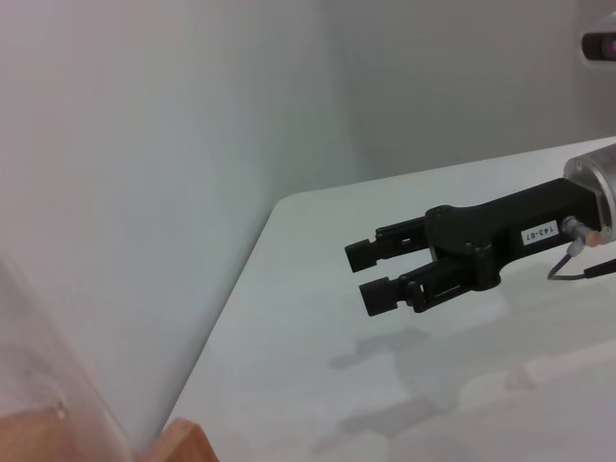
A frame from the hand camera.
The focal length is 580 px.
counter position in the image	(318, 386)
